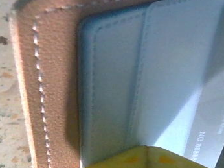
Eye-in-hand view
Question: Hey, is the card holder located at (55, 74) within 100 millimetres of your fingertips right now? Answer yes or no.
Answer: Yes.

